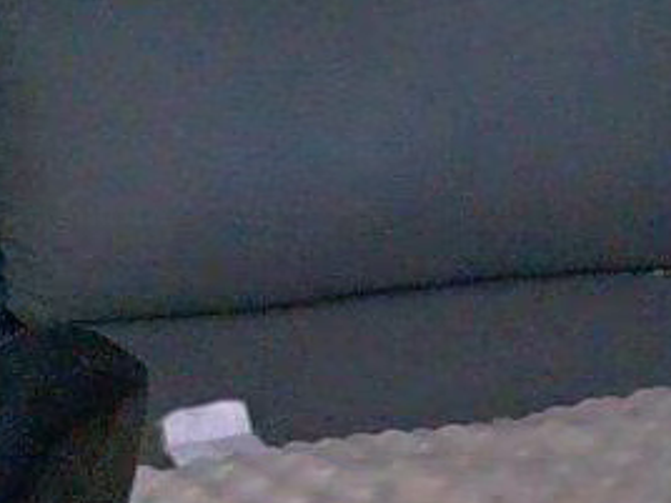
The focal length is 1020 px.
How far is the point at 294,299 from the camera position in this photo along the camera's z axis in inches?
25.67

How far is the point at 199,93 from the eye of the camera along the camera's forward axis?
0.636 m

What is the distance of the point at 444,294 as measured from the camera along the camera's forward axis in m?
0.662

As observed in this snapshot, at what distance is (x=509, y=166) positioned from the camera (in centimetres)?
65.9

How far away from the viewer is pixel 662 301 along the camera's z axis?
66.0 cm

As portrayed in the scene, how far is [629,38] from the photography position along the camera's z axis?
0.671 metres

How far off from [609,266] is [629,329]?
0.068 m

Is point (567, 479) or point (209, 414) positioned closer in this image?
point (567, 479)

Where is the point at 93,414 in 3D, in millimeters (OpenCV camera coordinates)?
(-20, 14, 86)

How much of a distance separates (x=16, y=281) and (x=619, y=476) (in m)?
0.403

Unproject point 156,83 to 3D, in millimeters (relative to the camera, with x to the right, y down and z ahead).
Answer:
(-107, -100, 635)

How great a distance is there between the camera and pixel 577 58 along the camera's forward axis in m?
0.663

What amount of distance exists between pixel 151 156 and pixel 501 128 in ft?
0.724

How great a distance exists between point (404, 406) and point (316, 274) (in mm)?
122

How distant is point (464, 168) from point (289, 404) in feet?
0.638

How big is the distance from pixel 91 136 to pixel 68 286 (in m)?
0.094

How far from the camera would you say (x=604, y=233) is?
26.76 inches

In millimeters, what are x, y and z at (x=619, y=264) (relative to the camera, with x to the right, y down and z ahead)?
(195, 9, 687)

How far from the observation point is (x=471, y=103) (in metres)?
0.652
